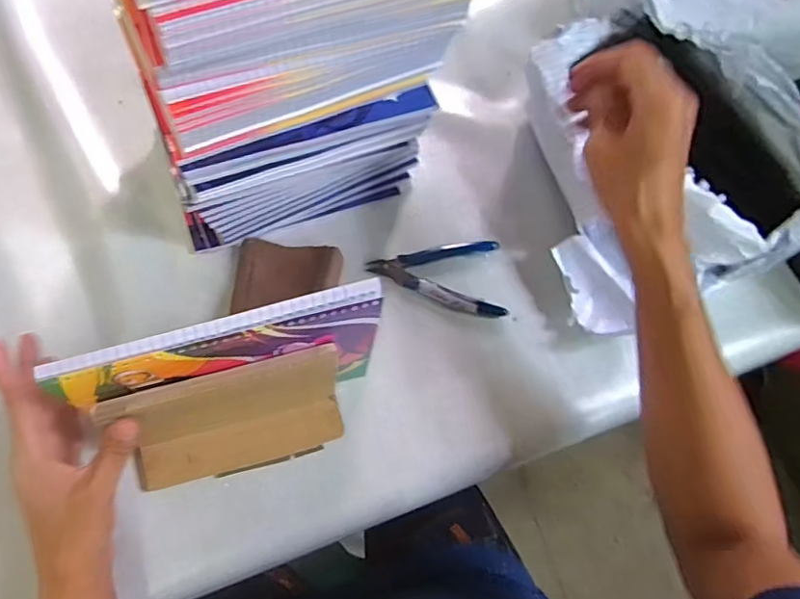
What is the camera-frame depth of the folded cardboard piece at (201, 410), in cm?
39.0
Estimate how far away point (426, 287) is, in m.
0.481
